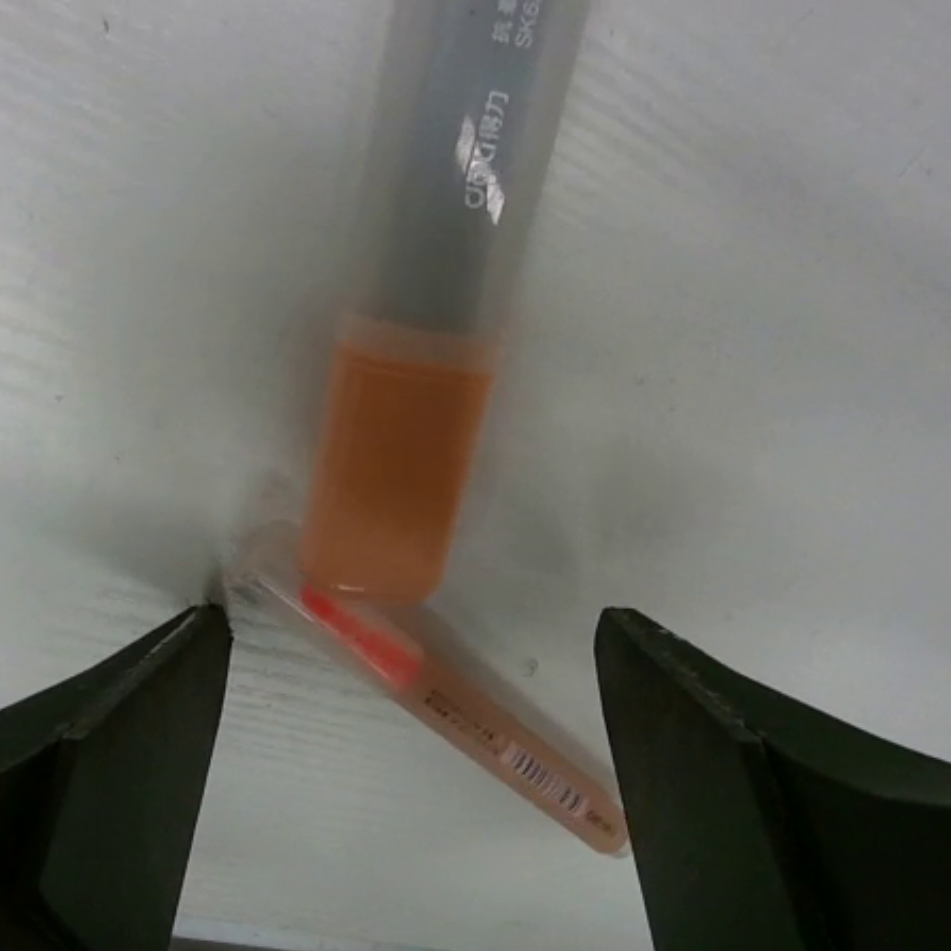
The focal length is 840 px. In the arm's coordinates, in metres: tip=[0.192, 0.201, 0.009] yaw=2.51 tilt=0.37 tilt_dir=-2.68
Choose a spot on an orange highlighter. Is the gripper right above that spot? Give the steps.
Orange highlighter: pixel (473, 69)
Going straight down, the gripper lands at: (404, 609)
Gap right in the picture ≈ 0.011 m
Gap up in the picture ≈ 0.087 m
Picture right, in the arm's axes = (cos(yaw), sin(yaw)) = (cos(2.51), sin(2.51)) = (-0.807, 0.590)
Picture up, in the arm's axes = (-sin(yaw), cos(yaw)) = (-0.590, -0.807)
Move = gap right × picture right + gap up × picture up = 0.011 × (-0.807, 0.590) + 0.087 × (-0.590, -0.807) = (-0.060, -0.064) m
New position = tip + move = (0.192, 0.201) + (-0.060, -0.064) = (0.132, 0.137) m
Length of the move = √((-0.060)² + (-0.064)²) = 0.088 m
Lined up (within 0.02 m)? 0.088 ≥ 0.02, so no
